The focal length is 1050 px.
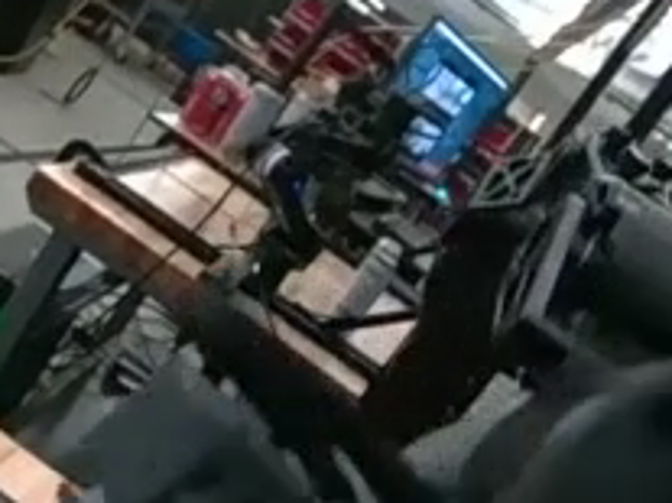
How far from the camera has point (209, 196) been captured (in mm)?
2192

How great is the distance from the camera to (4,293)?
2148mm

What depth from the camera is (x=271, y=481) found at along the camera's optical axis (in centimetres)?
26.3

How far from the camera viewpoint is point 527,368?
0.279 meters

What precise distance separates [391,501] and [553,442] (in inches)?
2.69

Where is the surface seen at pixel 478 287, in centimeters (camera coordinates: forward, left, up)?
(67.7, -8.9, -2.4)

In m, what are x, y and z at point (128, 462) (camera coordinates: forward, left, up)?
(0.297, 0.060, -0.061)

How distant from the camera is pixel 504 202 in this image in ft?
2.068

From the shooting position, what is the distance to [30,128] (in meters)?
5.089

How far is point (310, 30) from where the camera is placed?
4967 mm

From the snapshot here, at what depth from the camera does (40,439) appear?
247.3 cm

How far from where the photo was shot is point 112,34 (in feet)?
17.911

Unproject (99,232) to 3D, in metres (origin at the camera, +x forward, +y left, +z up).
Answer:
(1.717, 0.392, 0.031)
